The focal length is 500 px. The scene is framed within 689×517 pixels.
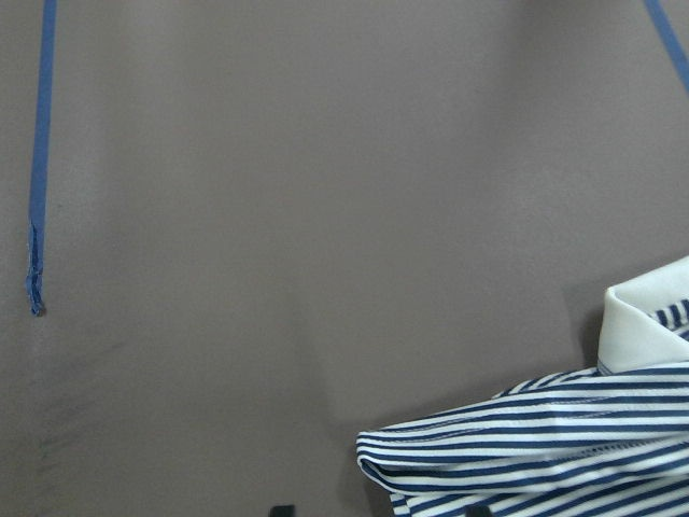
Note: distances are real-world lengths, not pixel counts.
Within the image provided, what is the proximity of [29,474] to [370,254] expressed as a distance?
20.4cm

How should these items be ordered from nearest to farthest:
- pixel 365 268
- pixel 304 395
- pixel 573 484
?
pixel 573 484, pixel 304 395, pixel 365 268

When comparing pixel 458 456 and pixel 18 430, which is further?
pixel 18 430

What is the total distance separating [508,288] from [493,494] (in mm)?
101

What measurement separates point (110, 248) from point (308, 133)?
133 mm

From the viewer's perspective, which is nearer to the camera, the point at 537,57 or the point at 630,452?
the point at 630,452

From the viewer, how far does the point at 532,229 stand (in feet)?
0.898

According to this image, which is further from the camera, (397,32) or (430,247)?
(397,32)

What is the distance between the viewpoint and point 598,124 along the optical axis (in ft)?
0.965

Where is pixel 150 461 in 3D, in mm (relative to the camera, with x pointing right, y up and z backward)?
(-95, -98, -244)

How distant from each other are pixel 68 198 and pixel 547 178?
280 millimetres

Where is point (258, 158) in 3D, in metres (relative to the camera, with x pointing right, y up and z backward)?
(-0.052, 0.062, -0.300)

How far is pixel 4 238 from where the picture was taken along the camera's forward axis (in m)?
0.291

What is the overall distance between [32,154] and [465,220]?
0.266 meters

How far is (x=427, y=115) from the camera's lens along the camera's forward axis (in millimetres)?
303

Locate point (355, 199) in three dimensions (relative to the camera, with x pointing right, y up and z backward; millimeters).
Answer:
(6, 35, -287)

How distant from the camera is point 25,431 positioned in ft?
0.829

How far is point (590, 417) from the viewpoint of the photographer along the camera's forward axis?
0.226 m

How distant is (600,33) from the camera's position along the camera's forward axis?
317 mm

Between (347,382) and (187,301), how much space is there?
9.7 cm

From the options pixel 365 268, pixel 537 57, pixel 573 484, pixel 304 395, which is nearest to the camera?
pixel 573 484

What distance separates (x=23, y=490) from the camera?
243 millimetres

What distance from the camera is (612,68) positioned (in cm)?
30.7
